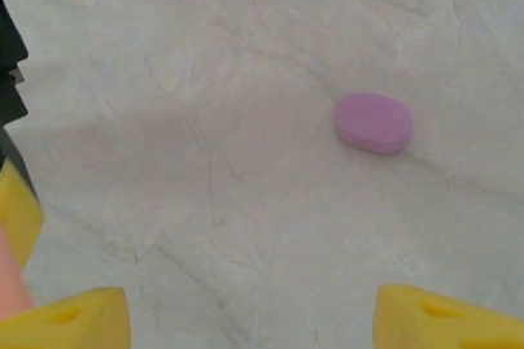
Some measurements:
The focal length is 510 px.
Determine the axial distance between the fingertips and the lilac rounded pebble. 0.282 m
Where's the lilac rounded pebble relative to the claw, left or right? right
